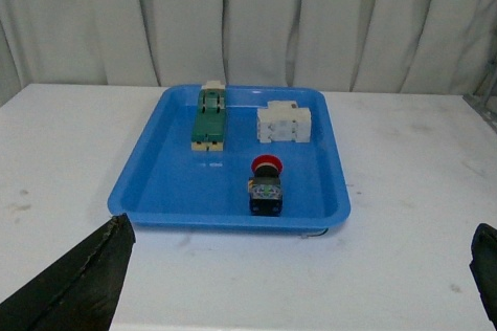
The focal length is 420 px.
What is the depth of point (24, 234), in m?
0.449
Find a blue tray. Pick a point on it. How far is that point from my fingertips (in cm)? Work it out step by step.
Where the fingertips would meet: pixel (293, 219), depth ≈ 10.2 cm
Blue tray: pixel (170, 185), depth ≈ 52.0 cm
Forward = object depth - fingertip depth = 52.0 - 10.2 = 41.8 cm
Right of the fingertips ≈ -11.7 cm
Down from the fingertips ≈ 4.6 cm
Straight-line distance = √(forward² + right² + down²) = √(41.8² + (-11.7)² + 4.6²) = 43.6 cm
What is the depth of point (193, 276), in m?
0.406
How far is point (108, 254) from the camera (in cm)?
8.6
